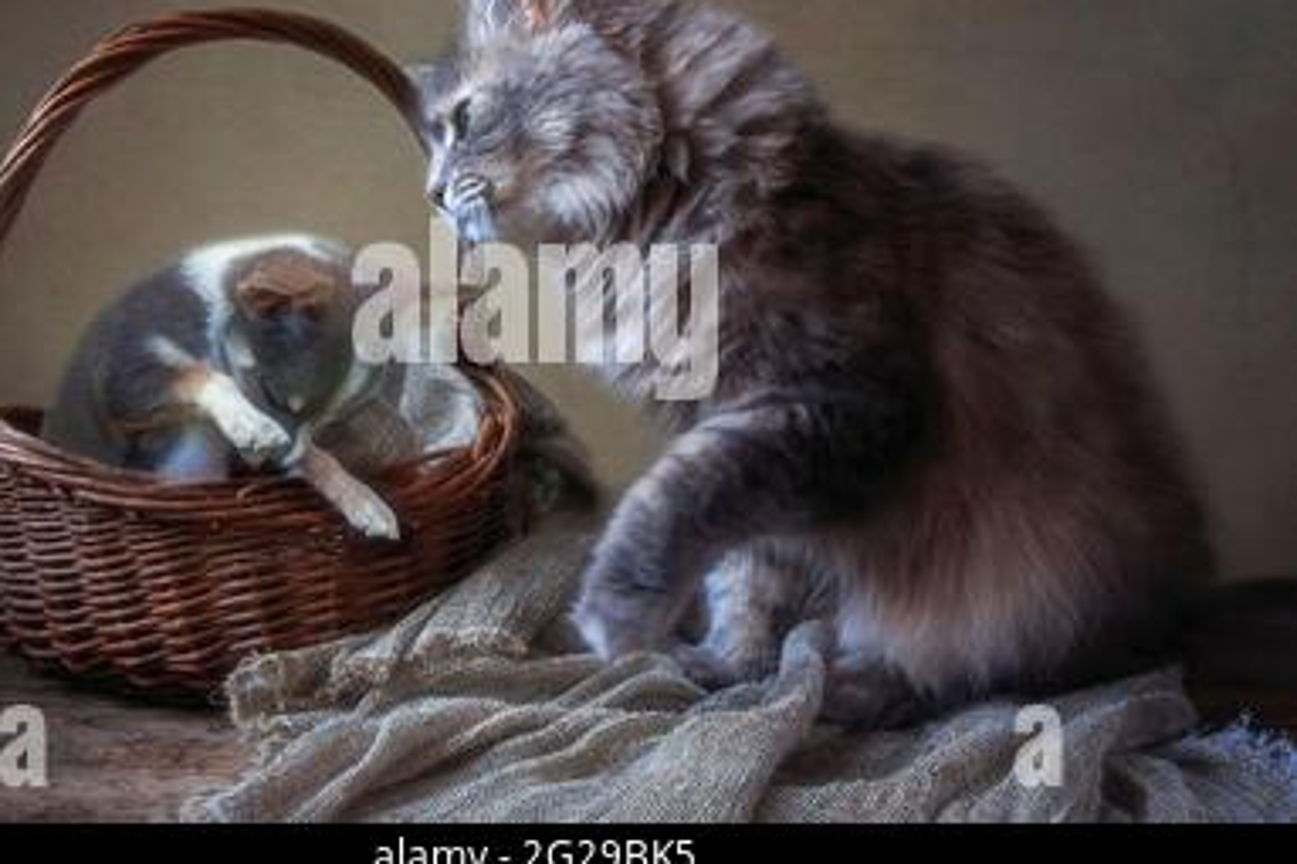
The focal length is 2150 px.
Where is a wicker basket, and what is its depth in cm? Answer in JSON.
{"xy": [164, 533], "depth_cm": 104.8}
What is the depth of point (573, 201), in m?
1.093
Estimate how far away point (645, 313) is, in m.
1.084
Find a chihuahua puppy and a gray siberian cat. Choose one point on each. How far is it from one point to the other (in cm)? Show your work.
Chihuahua puppy: at (225, 371), depth ≈ 108.9 cm
Gray siberian cat: at (838, 364), depth ≈ 102.4 cm
Gap in the image plane ≈ 30.1 cm
Depth gap = 108.9 - 102.4 = 6.5 cm
Straight-line distance = √(gap in the image plane² + depth gap²) = √(30.1² + 6.5²) = 30.8 cm
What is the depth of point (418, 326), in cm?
116.9
